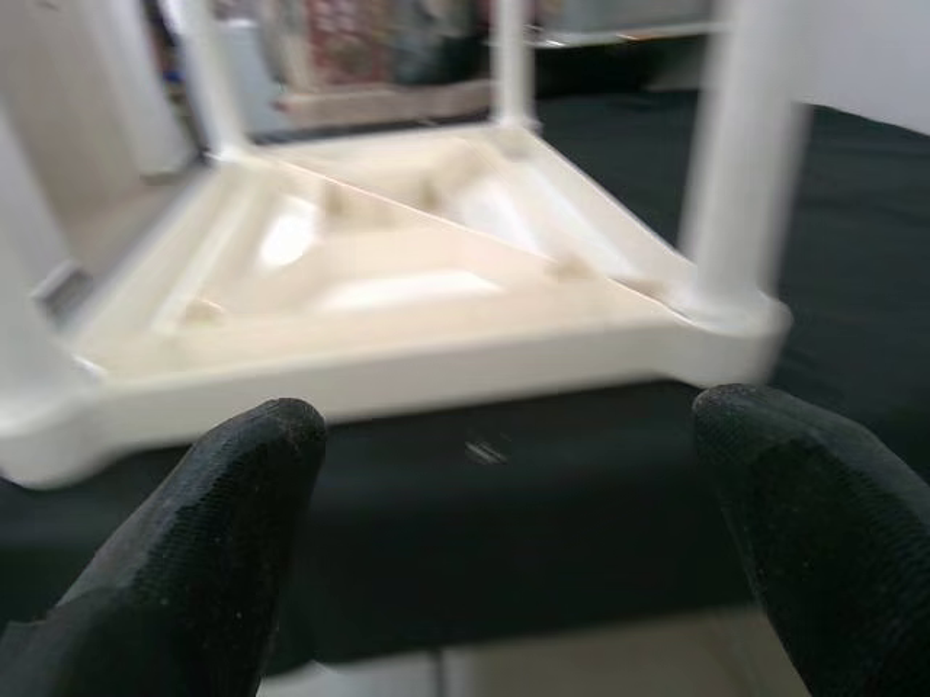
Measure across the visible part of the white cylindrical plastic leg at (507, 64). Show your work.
Physical size: about 4.3 cm
Opposite edges: (492, 65), (532, 64)
Size in pixels = sqrt((532 - 492)^2 + (65 - 64)^2) = 40 px
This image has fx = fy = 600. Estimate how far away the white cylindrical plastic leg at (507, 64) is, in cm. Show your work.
Distance = focal length * physical size / size in pixels = 600 * 4.3 / 40 = 64.5 cm
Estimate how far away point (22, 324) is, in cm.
22.0
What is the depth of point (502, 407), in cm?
28.0
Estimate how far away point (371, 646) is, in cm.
27.2
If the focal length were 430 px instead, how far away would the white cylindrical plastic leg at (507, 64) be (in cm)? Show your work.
Distance = focal length * physical size / size in pixels = 430 * 4.3 / 40 = 46.2 cm
